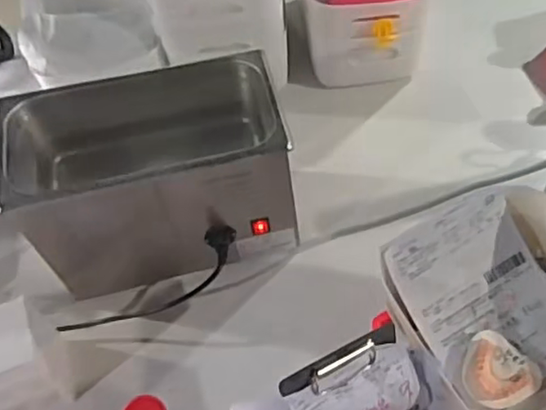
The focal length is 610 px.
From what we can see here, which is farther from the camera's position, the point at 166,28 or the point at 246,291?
the point at 166,28

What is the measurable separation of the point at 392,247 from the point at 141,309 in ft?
1.33

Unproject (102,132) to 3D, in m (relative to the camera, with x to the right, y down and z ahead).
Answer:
(-0.216, -0.091, 0.844)

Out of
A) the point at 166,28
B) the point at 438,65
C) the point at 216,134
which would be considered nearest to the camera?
the point at 216,134

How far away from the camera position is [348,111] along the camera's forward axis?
114.9cm

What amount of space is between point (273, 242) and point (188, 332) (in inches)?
6.61

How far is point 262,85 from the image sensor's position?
807 mm

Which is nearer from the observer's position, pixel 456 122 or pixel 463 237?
pixel 463 237

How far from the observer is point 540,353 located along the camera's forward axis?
0.61 meters

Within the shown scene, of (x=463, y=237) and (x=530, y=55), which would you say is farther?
(x=530, y=55)

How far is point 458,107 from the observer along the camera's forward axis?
1.09m

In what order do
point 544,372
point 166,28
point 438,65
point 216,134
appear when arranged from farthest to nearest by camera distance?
point 438,65
point 166,28
point 216,134
point 544,372

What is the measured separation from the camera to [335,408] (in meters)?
0.51

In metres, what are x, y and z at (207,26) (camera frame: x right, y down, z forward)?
(-0.095, -0.270, 0.984)

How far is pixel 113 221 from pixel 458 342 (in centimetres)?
51.6

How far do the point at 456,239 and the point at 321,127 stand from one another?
0.56 meters

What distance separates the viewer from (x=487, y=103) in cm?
107.6

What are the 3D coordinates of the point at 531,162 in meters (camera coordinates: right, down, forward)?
(0.428, -0.071, 0.972)

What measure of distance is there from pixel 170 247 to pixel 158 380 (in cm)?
21.5

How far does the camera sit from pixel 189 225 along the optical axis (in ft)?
3.08

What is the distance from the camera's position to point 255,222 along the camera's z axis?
83.6 centimetres

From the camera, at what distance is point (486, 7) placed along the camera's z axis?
1217 mm

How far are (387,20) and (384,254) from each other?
1.630ft
